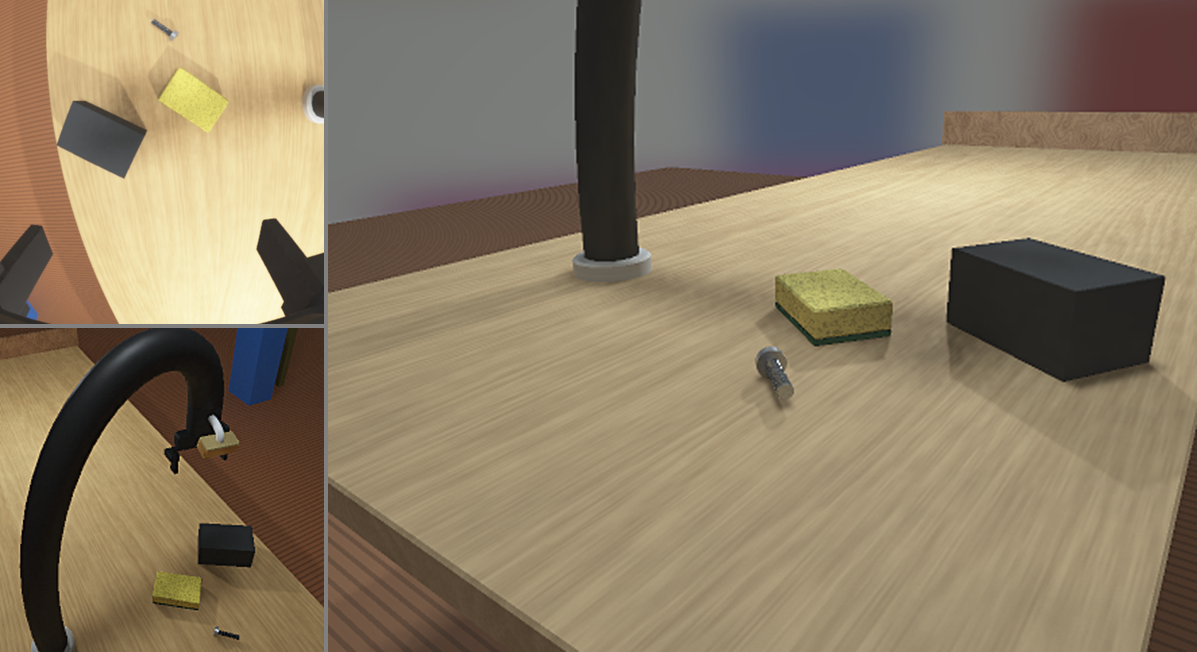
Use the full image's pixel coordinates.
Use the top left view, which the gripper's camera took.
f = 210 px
Estimate how far from the lens the sponge @ (193,100) is.
A. 36.3 centimetres B. 72.1 centimetres C. 143.5 centimetres
Answer: A.
How far is the bolt @ (166,30) from where the picture was taken?
A. 307.0 centimetres B. 34.2 centimetres C. 147.7 centimetres D. 71.0 centimetres
Answer: B.
Estimate depth: the box @ (101,137).
A. 16.9 centimetres B. 4.1 centimetres C. 8.4 centimetres D. 34.2 centimetres
Answer: D.
What's the z-distance of the point at (167,162) from the camera?
A. 24.7 centimetres B. 73.5 centimetres C. 42.6 centimetres D. 126.6 centimetres
Answer: C.
Can you tell me whether the point at (264,73) or the point at (110,262) is closer to the camera?
A. the point at (264,73) B. the point at (110,262)
Answer: A.
Can you estimate how far the box @ (101,137) is from the bolt @ (166,30)?
A. 22.9 centimetres B. 10.5 centimetres
Answer: A.
Say the depth of the point at (80,27).
A. 9.6 centimetres B. 34.9 centimetres C. 5.0 centimetres D. 18.3 centimetres
Answer: B.
Is the point at (17,57) nearer the camera than the point at (233,162), or is it the reverse?
A. the point at (233,162) B. the point at (17,57)
Answer: A.
